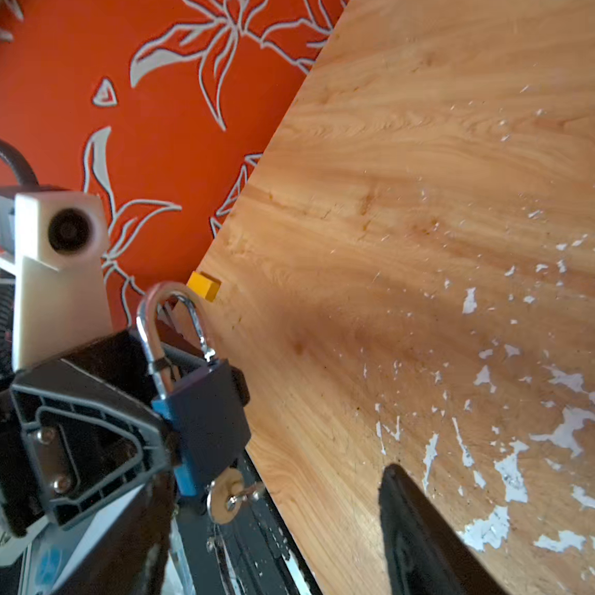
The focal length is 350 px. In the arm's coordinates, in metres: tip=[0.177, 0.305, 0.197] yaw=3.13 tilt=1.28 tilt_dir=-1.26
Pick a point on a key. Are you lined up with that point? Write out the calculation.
Key: pixel (224, 499)
Spot straight below the gripper: (516, 529)
Error right in the picture: about -0.054 m
Error up in the picture: about 0.005 m
Picture right, in the arm's axes = (cos(yaw), sin(yaw)) = (cos(3.13), sin(3.13)) = (-1.000, 0.012)
Picture up, in the arm's axes = (-sin(yaw), cos(yaw)) = (-0.012, -1.000)
Move = error right * picture right + error up * picture up = -0.054 * (-1.000, 0.012) + 0.005 * (-0.012, -1.000) = (0.054, -0.006) m
New position = tip + move = (0.177, 0.305) + (0.054, -0.006) = (0.231, 0.299) m
Distance to move = sqrt(0.054^2 + (-0.006)^2) = 0.054 m
Lined up (within 0.02 m)? 0.054 >= 0.02, so no
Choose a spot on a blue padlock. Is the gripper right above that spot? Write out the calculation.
Blue padlock: pixel (207, 420)
Spot straight below the gripper: (516, 529)
Error right in the picture: about -0.039 m
Error up in the picture: about 0.026 m
Picture right, in the arm's axes = (cos(yaw), sin(yaw)) = (cos(3.13), sin(3.13)) = (-1.000, 0.012)
Picture up, in the arm's axes = (-sin(yaw), cos(yaw)) = (-0.012, -1.000)
Move = error right * picture right + error up * picture up = -0.039 * (-1.000, 0.012) + 0.026 * (-0.012, -1.000) = (0.039, -0.026) m
New position = tip + move = (0.177, 0.305) + (0.039, -0.026) = (0.216, 0.279) m
Distance to move = sqrt(0.039^2 + (-0.026)^2) = 0.047 m
Lined up (within 0.02 m)? 0.047 >= 0.02, so no
